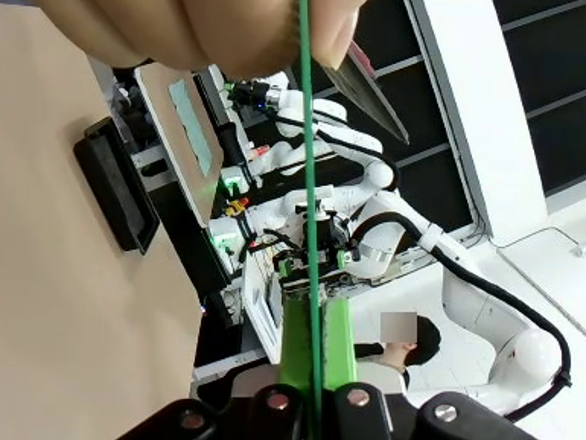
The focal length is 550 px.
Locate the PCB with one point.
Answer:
(309, 159)

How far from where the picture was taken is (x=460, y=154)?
4953mm

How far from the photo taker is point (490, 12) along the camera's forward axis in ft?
14.32

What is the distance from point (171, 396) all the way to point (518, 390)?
577 millimetres

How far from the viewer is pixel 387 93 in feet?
15.53

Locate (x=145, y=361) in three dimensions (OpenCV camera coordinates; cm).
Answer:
(-18.8, 18.1, 67.3)

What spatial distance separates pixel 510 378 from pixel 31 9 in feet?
3.15

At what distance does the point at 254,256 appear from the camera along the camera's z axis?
2489 millimetres

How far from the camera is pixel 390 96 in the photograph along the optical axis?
4.75m

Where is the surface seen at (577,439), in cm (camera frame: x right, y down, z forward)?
(165.5, 132.8, 279.0)

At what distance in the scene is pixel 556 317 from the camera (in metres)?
3.81

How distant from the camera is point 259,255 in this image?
2599 mm

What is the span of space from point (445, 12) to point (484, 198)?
5.752ft

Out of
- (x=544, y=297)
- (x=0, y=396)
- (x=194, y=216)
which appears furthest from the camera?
(x=544, y=297)

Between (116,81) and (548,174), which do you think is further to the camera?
(548,174)

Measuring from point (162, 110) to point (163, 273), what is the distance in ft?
3.46

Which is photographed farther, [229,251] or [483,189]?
[483,189]

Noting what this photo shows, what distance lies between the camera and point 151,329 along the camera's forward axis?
0.74 meters
